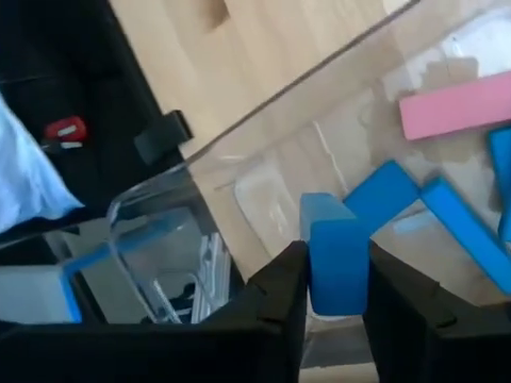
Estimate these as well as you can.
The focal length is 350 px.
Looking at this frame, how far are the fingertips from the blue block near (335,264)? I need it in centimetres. 2.2
